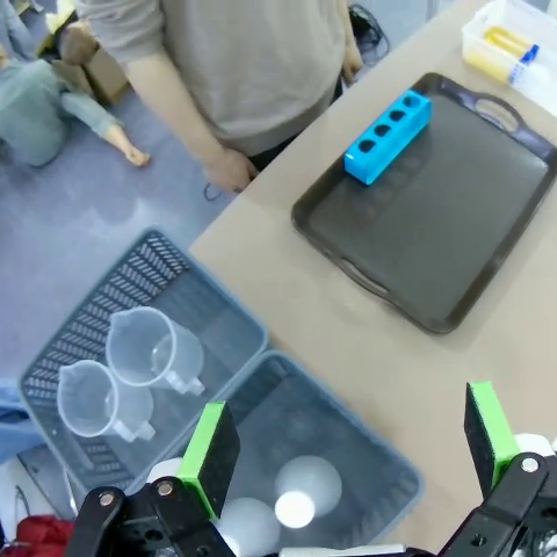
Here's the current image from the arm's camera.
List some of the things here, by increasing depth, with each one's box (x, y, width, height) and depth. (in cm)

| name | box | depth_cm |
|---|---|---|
| white ball | [275, 456, 67, 72] | 42.4 |
| white ball | [215, 498, 65, 59] | 42.8 |
| clear plastic measuring cup | [57, 360, 98, 82] | 51.4 |
| gray plastic basket | [222, 352, 202, 197] | 54.0 |
| clear plastic measuring cup | [106, 306, 98, 89] | 56.8 |
| gray plastic basket | [20, 231, 248, 262] | 57.0 |
| blue block with holes | [343, 91, 90, 95] | 58.6 |
| cardboard box | [82, 48, 47, 56] | 184.3 |

